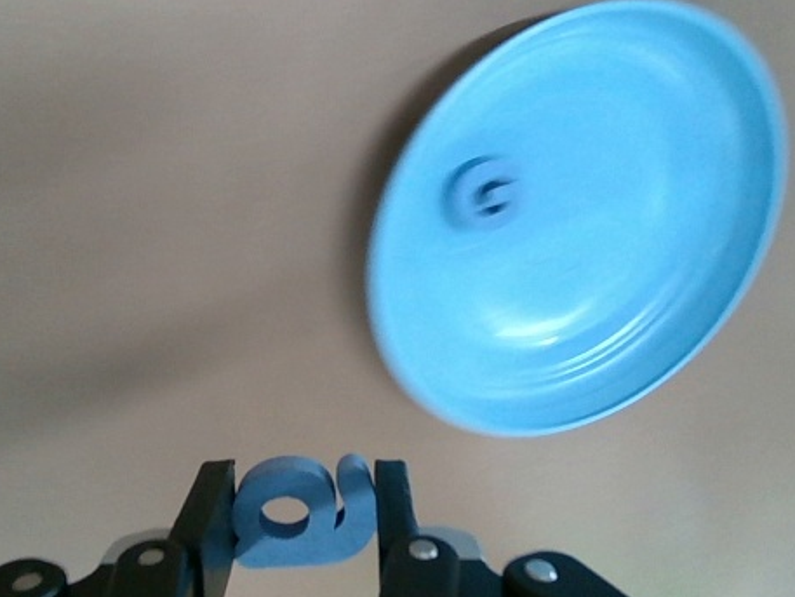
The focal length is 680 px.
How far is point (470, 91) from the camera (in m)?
0.250
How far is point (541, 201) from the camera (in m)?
0.291
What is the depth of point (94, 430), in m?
0.277
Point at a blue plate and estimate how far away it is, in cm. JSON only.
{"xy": [580, 209], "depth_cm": 29.9}
